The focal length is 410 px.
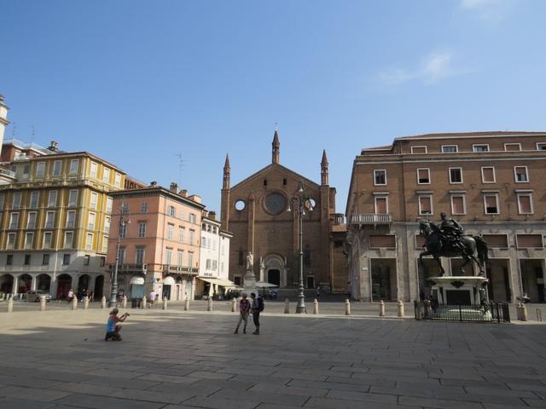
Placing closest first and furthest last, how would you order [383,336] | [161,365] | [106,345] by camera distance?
1. [161,365]
2. [106,345]
3. [383,336]

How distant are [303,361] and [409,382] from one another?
2.55 metres

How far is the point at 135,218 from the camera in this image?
4319 cm

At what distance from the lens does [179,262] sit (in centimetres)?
4522

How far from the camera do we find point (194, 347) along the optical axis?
10602mm

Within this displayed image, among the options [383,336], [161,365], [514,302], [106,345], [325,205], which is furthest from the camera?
[325,205]

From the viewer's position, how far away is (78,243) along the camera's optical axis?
151ft

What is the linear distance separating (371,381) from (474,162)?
37446 millimetres

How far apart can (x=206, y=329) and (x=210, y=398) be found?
1040 cm

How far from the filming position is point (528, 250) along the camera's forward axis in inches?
1436

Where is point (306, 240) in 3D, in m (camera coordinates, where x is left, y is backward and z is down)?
(-4.91, -59.41, 5.28)

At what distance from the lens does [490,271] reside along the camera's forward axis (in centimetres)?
3947

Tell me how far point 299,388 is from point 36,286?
160 feet

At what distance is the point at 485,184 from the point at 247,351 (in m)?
35.6

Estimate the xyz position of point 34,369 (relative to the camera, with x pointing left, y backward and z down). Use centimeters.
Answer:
(429, -734, 297)

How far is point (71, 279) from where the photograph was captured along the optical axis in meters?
45.6

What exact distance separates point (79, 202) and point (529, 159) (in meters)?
47.4

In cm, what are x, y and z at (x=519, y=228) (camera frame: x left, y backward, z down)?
(-2235, -3694, 220)

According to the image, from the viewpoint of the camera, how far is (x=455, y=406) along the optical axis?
5.32m

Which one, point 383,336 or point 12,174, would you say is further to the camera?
point 12,174

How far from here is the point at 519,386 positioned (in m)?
6.59

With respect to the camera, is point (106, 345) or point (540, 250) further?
point (540, 250)
